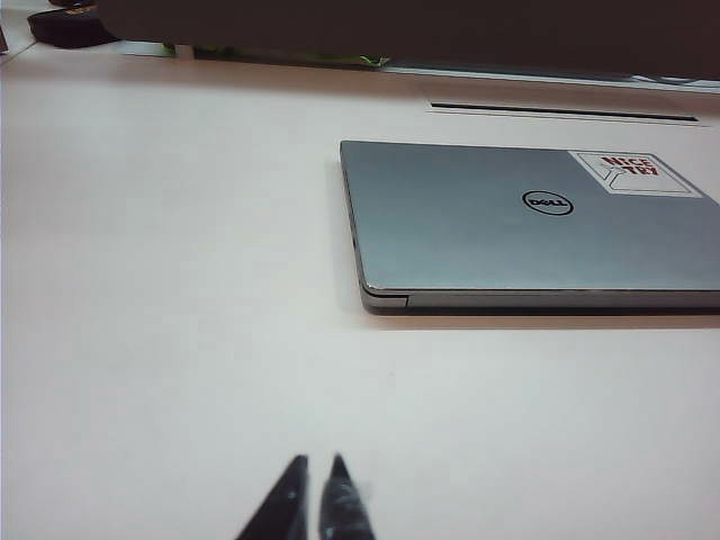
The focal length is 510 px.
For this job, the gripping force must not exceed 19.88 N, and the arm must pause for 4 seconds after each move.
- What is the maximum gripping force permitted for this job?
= 19.88 N
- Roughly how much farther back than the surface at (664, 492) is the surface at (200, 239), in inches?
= 5.0
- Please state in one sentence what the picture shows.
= The picture shows a closed grey laptop lying on a white table, with dark gripper tips at the lower edge.
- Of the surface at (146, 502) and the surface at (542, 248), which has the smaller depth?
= surface at (146, 502)
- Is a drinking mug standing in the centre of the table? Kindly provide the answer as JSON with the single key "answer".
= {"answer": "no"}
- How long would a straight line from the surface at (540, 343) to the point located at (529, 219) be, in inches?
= 4.6
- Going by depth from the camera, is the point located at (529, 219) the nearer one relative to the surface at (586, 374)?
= No
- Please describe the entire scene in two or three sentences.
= A closed grey Dell laptop with a white sticker on its cover rests on the right side of a white table. The tips of two dark gripper fingers are visible at the bottom edge, and much of the table surface is empty. A dark panel extends across the top of the view, with a few partly visible items behind it.
